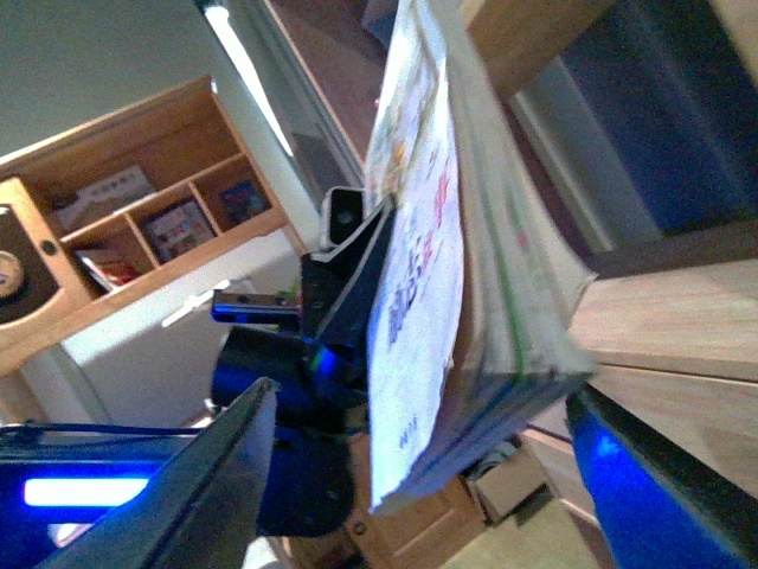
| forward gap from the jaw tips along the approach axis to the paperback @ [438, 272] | 2.5 centimetres. |
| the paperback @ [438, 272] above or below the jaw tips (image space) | Above. |
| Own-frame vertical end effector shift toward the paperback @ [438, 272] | Up. |
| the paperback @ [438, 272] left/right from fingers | Right: 0.6 centimetres. |
